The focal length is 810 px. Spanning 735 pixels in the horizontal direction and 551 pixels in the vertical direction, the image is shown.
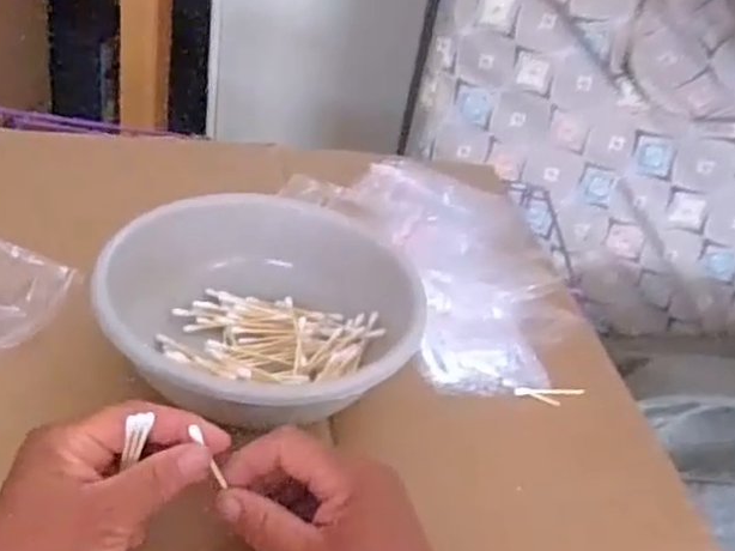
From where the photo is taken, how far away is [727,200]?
938 millimetres

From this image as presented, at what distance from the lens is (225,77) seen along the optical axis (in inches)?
52.15

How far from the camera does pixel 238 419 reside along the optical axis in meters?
0.436

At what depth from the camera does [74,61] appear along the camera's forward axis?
1.482 metres

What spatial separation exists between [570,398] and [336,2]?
845 millimetres

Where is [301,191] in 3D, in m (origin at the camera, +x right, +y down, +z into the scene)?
(-0.058, -0.070, 0.690)

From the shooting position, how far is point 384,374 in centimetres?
44.2

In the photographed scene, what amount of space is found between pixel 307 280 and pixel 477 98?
468 millimetres

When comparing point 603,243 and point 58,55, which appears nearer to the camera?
point 603,243

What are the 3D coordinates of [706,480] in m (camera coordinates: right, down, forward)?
(0.331, 0.206, 0.840)

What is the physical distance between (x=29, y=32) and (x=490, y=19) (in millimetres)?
898

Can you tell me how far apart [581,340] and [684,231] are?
1.449ft

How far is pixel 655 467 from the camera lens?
49.9 centimetres

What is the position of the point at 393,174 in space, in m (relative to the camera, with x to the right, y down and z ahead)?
(0.019, -0.084, 0.711)

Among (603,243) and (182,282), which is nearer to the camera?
(182,282)

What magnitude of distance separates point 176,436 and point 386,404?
0.584 ft

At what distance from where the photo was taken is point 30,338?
489 millimetres

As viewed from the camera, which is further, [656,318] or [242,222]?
[656,318]

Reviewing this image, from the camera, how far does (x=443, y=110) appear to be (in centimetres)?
96.2

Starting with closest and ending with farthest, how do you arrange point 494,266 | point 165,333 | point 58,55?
point 165,333 → point 494,266 → point 58,55

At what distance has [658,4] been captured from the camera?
852mm

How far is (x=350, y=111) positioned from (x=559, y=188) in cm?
42.6

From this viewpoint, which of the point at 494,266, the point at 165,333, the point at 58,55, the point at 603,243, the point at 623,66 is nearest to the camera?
the point at 165,333
